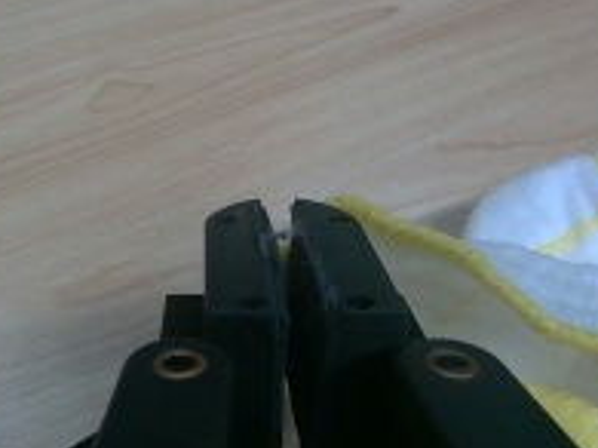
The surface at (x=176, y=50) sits 21 cm from the camera.
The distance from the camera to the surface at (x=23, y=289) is 15 cm.
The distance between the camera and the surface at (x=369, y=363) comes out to 8 cm.
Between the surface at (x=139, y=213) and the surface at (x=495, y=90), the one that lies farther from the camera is the surface at (x=495, y=90).
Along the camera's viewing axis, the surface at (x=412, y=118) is 21 cm out.
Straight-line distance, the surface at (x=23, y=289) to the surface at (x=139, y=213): 4 cm.
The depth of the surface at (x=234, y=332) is 8 cm.
